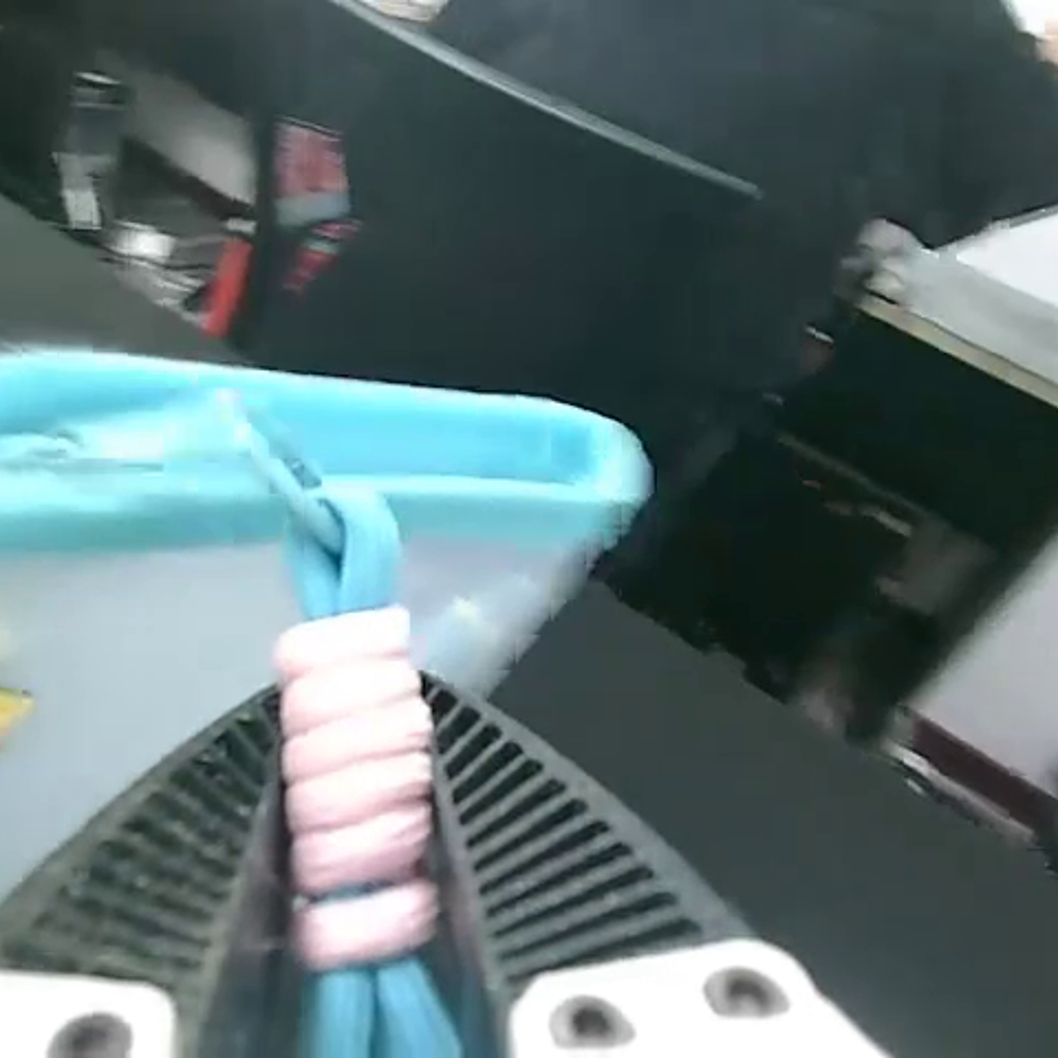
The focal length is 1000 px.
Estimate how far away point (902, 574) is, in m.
1.52
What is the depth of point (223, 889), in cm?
9.1
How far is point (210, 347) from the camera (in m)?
0.59
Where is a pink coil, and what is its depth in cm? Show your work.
Position in the image: (353, 772)
Endpoints: (347, 618), (372, 959)
Span in pixels = √((372 − 347)² + (959 − 618)²) = 342 px
Physical span ≈ 3.8 cm
Depth = focal length × physical span / span in pixels = 1000 × 3.8 / 342 = 11.1 cm
